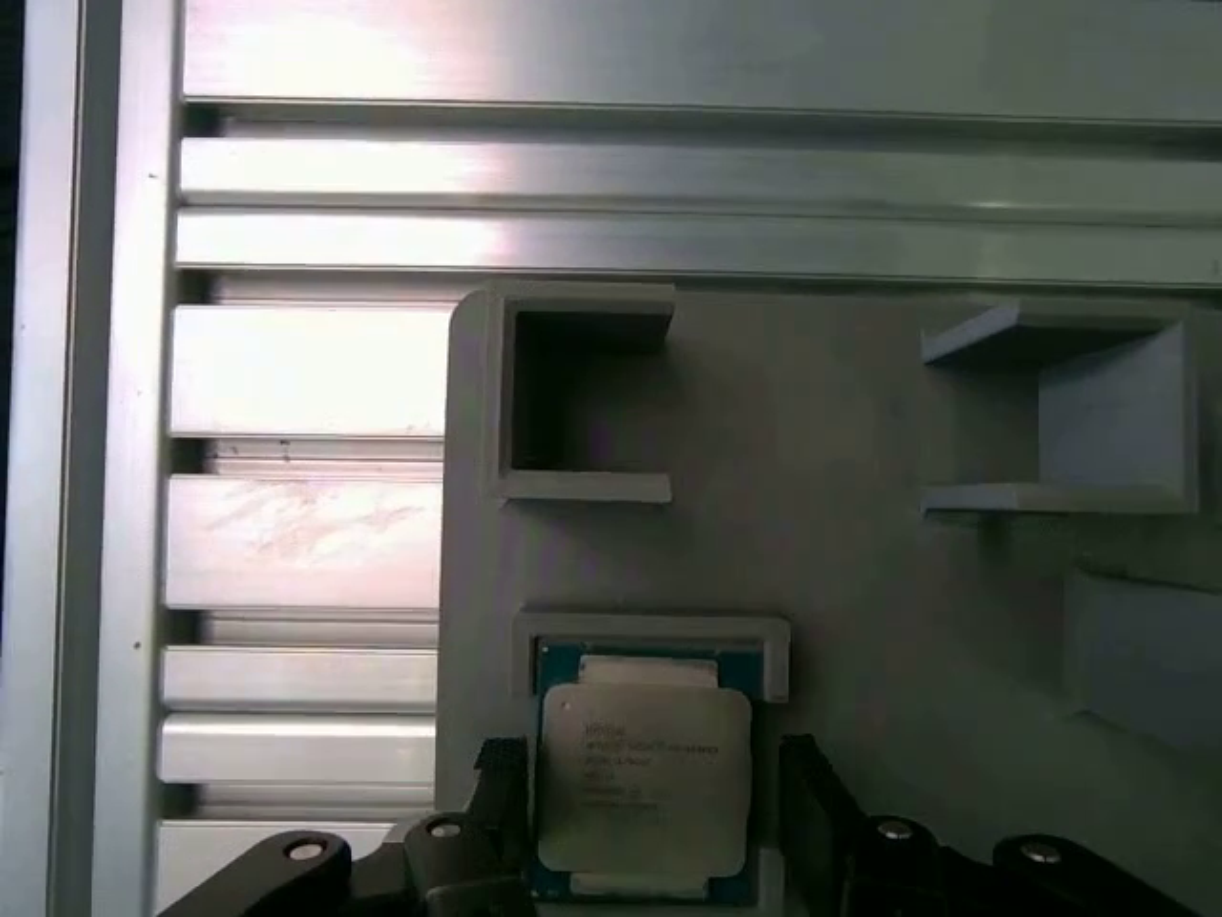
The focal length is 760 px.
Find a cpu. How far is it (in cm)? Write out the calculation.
Location: (640, 774)
Endpoints: (537, 767), (751, 770)
Size in pixels = sqrt((751 - 537)^2 + (770 - 767)^2) = 214 px
True size ≈ 4.4 cm
Depth = focal length * true size / size in pixels = 760 * 4.4 / 214 = 15.6 cm
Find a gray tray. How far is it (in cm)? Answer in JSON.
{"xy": [860, 575], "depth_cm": 17.0}
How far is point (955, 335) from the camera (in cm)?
15.8
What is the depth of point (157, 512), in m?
0.176
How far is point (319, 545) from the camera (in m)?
0.176
